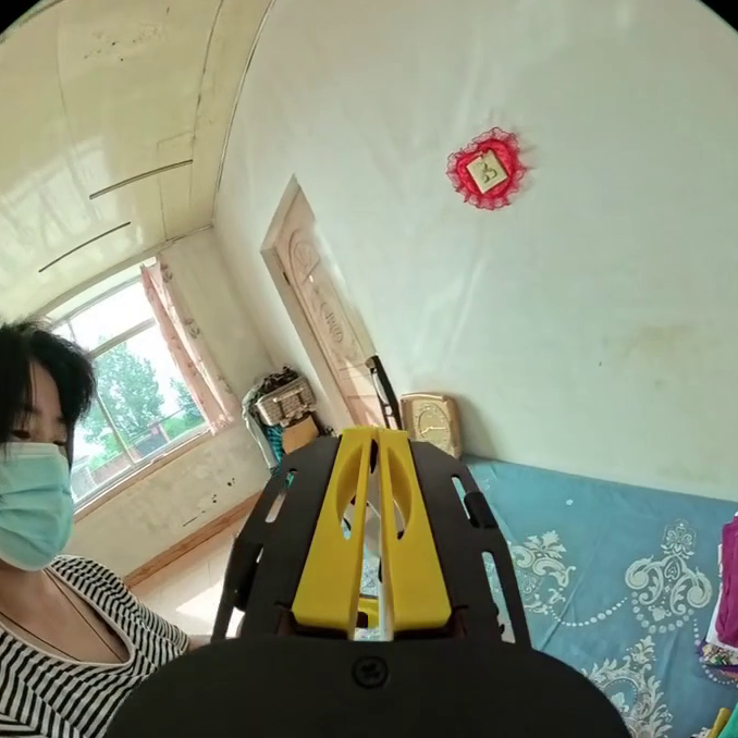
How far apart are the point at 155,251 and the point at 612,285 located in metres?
4.09

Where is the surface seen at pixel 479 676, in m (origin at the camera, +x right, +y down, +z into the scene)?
(0.020, 0.052, 0.032)

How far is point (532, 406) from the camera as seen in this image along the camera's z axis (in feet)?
3.36

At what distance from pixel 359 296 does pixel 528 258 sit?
0.97 m

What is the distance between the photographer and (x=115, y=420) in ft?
9.20

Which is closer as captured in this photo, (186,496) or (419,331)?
(419,331)

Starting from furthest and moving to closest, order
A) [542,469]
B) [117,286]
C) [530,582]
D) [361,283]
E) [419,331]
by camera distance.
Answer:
[117,286]
[361,283]
[419,331]
[542,469]
[530,582]

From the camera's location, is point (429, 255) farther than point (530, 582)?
Yes

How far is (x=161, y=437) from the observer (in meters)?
2.99

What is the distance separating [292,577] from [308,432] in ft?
9.74

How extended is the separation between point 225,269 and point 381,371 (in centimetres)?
271.1

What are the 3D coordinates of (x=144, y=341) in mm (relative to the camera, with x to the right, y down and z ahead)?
(-2651, -457, 3084)

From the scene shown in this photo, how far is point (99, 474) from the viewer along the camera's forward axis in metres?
2.60

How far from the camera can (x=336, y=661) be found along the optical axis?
0.04m

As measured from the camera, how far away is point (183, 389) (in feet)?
10.39

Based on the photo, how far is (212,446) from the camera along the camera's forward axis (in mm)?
3103

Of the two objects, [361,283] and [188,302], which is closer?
[361,283]

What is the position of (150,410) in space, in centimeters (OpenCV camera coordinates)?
(-253.5, 36.5, 298.8)

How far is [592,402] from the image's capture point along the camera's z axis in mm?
812

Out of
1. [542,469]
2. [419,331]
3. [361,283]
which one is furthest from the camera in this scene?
[361,283]

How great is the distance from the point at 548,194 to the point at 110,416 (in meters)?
4.18

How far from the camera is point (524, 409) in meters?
1.06

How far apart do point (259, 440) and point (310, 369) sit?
90.8 cm
